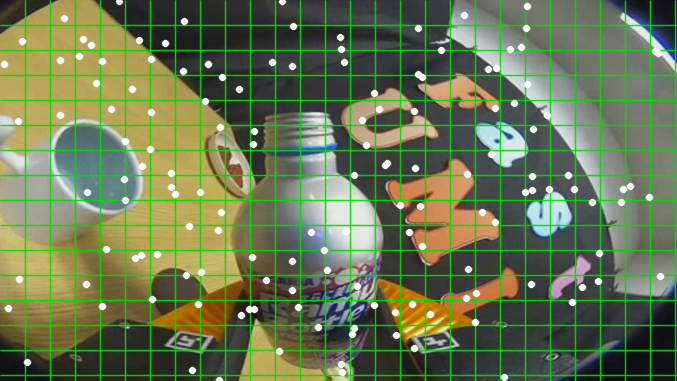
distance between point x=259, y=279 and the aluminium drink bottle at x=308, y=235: 1.2 inches.
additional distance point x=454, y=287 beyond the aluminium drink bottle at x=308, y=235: 28.5 inches.
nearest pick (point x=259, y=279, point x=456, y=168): Point x=259, y=279.
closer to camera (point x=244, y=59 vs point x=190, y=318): Point x=190, y=318.
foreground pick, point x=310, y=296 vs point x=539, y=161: Point x=310, y=296.
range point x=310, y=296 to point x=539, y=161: 47.4 inches.
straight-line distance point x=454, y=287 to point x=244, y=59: 44.3 inches.
